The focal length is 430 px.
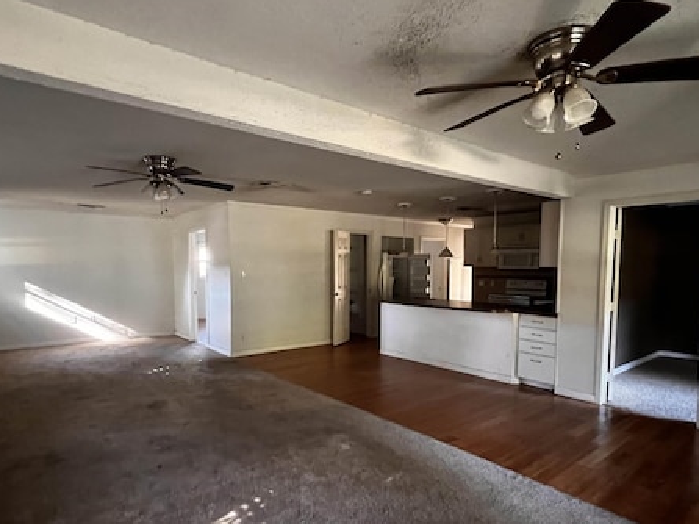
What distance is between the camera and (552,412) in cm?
392

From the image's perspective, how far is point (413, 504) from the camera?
230cm

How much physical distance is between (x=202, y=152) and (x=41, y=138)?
112 cm

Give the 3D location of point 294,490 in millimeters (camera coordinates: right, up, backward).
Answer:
(-332, -1378, -2440)

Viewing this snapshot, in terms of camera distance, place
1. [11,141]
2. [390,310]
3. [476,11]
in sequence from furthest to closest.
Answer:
[390,310]
[11,141]
[476,11]

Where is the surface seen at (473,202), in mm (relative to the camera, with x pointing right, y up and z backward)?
(1755, 818, -6248)

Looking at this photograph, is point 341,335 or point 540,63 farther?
point 341,335

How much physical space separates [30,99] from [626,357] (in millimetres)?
6781

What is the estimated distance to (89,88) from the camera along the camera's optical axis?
1801 mm

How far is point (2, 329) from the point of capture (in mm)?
6483

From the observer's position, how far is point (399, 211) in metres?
7.49

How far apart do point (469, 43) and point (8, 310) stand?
767 centimetres

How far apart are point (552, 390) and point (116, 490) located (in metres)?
4.19

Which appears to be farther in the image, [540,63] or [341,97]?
[341,97]

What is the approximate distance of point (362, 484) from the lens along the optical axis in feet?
8.25

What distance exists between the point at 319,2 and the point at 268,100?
0.73 m

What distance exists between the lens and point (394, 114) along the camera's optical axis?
9.18 feet

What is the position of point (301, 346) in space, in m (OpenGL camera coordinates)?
(-0.81, -1.42, -6.94)

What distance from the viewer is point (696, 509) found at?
2.34 m

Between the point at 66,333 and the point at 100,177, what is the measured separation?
12.8 ft

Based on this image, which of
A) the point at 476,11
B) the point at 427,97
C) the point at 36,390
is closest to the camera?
the point at 476,11

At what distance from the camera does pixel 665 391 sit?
182 inches

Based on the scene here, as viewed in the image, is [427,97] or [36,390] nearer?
[427,97]
